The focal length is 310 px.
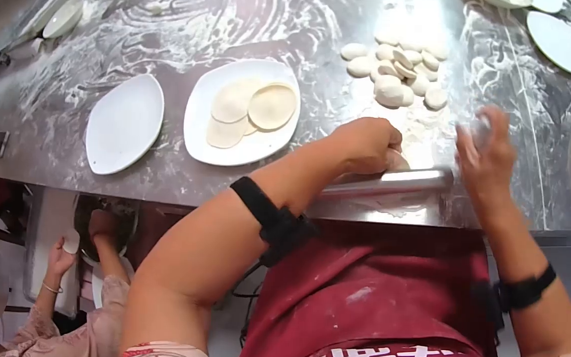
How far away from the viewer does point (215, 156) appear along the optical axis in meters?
0.440

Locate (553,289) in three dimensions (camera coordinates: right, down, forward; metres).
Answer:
(0.298, 0.128, 0.233)

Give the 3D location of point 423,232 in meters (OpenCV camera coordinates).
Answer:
(0.204, 0.081, 0.423)

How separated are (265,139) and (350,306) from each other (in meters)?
0.253

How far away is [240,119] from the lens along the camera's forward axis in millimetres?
453

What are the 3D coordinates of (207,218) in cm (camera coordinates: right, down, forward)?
(-6.8, 3.3, 26.0)

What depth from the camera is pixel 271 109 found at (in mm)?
441

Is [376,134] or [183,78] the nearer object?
[376,134]

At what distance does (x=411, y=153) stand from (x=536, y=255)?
22.1 centimetres

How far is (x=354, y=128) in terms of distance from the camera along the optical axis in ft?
1.020

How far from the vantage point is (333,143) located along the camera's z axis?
29.2 centimetres

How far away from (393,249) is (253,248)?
0.805 ft

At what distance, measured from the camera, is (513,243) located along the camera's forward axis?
0.884 ft

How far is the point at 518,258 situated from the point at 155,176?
513 millimetres

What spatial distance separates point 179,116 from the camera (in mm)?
484

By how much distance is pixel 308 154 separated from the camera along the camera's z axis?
0.286 metres

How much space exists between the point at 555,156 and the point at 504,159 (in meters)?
0.224

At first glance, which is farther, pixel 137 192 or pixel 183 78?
pixel 183 78

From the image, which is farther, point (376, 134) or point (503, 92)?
point (503, 92)

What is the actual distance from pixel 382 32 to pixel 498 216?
1.230 ft

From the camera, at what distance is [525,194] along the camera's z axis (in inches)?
14.11
